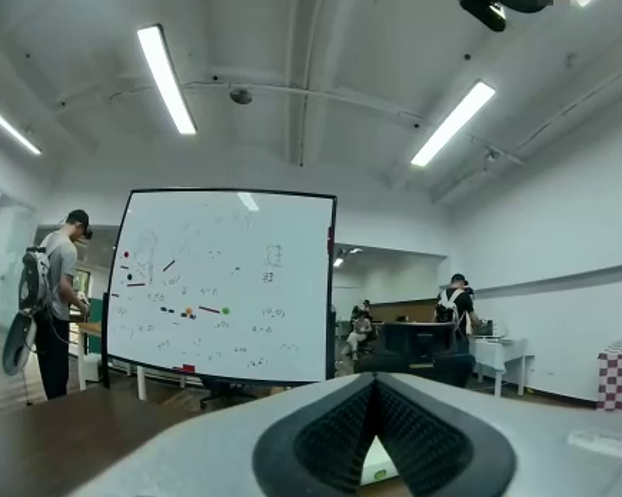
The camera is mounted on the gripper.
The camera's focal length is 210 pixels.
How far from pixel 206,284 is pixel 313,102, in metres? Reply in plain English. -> Estimated: 2.33 metres.
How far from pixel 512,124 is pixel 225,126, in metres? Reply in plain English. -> Estimated: 3.82 metres.
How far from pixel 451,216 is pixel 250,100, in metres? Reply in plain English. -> Estimated: 3.53 metres.
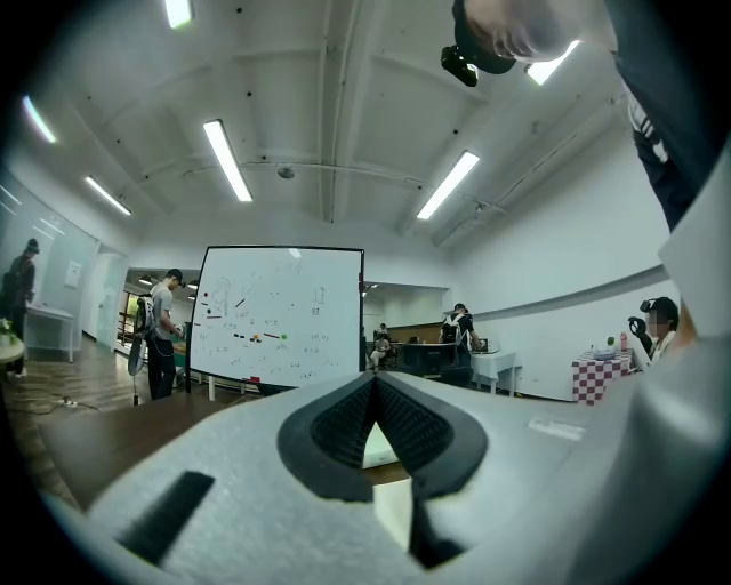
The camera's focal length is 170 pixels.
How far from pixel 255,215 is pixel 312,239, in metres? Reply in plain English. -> Estimated: 1.39 metres.
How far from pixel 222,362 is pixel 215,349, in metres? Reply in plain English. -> Estimated: 0.10 metres.
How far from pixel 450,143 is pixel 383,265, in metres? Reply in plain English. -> Estimated: 2.35 metres.
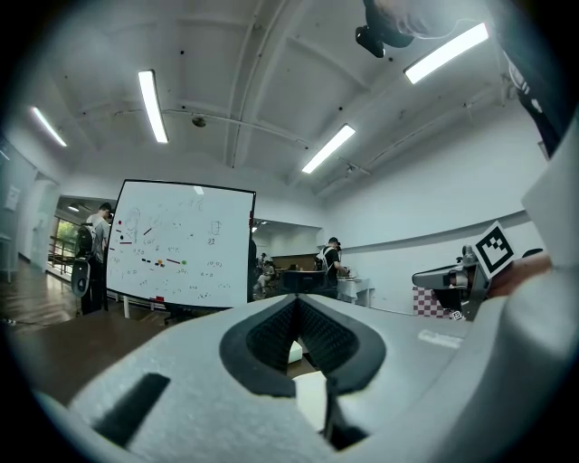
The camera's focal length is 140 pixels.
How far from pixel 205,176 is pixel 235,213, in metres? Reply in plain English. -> Estimated: 2.60 metres.
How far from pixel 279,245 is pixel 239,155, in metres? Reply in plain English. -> Estimated: 4.30 metres.
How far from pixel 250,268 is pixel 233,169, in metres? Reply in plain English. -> Estimated: 3.00 metres.
